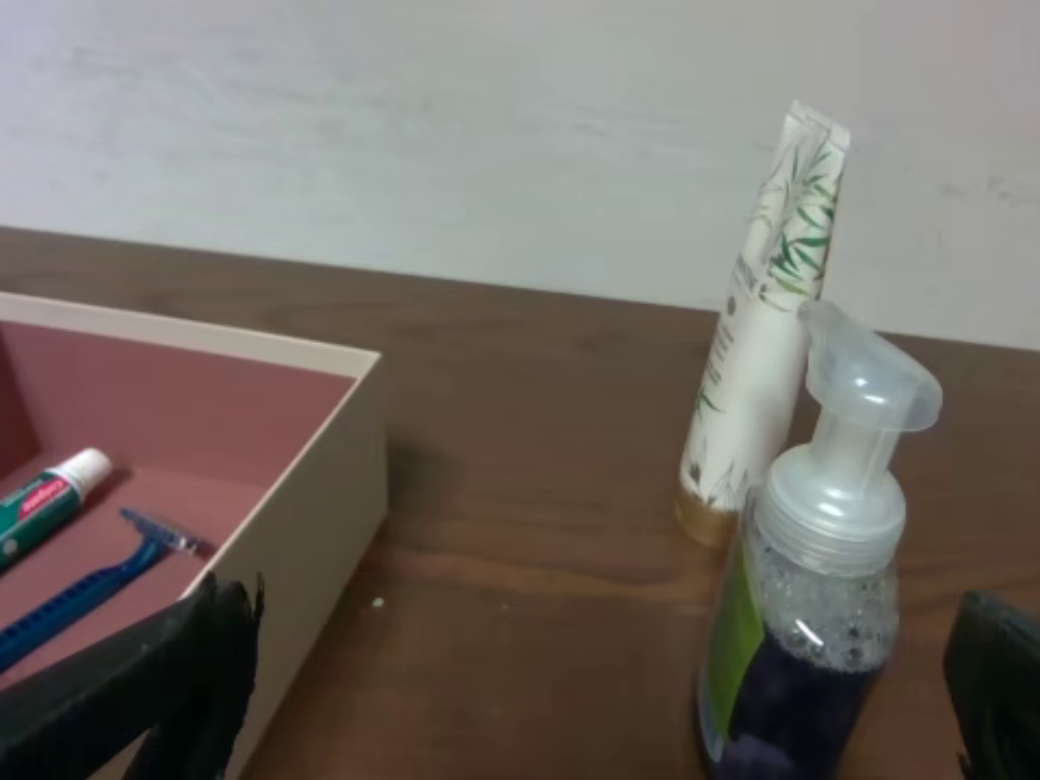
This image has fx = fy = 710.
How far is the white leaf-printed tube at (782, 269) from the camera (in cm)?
32.8
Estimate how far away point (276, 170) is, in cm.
56.3
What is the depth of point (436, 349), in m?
0.503
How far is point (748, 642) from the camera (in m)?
0.207
